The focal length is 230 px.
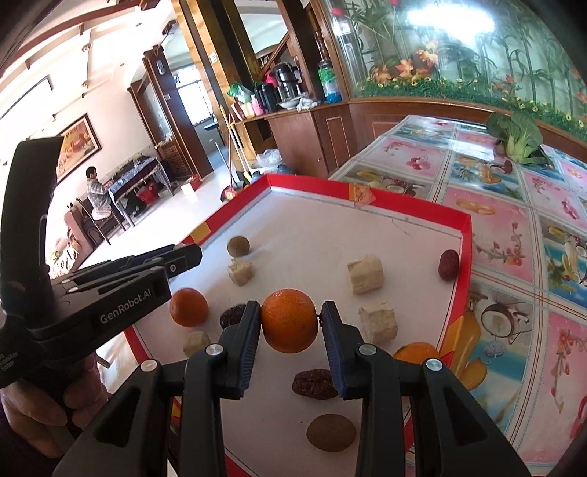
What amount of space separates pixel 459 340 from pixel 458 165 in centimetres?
29.5

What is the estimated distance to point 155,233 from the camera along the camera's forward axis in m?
2.320

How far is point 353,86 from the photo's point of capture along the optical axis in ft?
3.666

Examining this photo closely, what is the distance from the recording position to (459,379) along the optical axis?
0.096m

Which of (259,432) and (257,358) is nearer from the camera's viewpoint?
(259,432)

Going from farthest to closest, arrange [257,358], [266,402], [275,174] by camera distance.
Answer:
[275,174], [257,358], [266,402]

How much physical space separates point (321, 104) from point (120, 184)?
116.78 inches

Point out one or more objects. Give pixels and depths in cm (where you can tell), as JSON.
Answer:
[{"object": "orange", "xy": [290, 320], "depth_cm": 10.6}, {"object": "floral-patterned table", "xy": [513, 219]}, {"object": "red-rimmed white tray", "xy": [403, 210], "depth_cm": 20.6}, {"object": "brown fruit", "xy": [331, 432], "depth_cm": 8.5}]

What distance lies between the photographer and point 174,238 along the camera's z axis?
203.8cm

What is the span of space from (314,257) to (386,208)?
93 mm

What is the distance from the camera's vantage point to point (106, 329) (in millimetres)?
64

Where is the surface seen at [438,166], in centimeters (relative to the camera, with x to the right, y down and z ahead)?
(23.2, -12.8, 28.4)

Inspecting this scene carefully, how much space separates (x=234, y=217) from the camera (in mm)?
278

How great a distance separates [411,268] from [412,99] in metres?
1.238

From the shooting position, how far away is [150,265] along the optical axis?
118 millimetres

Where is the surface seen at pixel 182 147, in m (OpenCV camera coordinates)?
(-1.720, -1.595, 3.020)

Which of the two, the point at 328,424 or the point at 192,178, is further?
the point at 192,178

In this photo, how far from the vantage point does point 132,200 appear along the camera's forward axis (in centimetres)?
302.4
